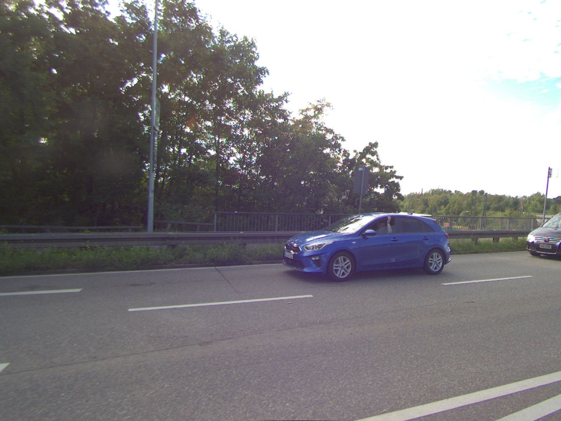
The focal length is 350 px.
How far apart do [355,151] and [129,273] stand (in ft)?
48.6

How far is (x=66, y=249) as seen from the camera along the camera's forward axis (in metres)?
8.60

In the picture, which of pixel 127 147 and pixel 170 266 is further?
pixel 127 147

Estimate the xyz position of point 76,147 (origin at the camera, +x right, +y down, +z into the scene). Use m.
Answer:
(-6.97, -2.06, 12.30)

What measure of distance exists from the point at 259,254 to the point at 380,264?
139 inches

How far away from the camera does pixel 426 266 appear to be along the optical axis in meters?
8.26

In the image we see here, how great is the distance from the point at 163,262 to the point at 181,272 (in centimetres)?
112

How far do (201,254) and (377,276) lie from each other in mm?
4678

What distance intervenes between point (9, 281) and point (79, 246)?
1.94m

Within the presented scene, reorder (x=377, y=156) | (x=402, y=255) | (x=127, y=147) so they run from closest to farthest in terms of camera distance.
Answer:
(x=402, y=255) < (x=127, y=147) < (x=377, y=156)

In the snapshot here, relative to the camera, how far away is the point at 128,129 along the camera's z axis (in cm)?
1246

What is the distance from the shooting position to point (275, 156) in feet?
48.4

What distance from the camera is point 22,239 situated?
830 cm

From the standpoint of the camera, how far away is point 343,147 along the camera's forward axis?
17.8 meters

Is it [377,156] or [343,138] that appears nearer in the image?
[343,138]

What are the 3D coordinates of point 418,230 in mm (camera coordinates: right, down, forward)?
(3337, 457, 8138)

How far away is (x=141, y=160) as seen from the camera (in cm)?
1304

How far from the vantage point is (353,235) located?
7.39 metres

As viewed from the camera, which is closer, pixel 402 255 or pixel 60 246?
pixel 402 255

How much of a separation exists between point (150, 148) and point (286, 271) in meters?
6.53

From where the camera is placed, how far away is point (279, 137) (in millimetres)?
14084

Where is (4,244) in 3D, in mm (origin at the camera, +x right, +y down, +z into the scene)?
(-6208, 740, 8177)

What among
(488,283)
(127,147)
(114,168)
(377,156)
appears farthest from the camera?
(377,156)
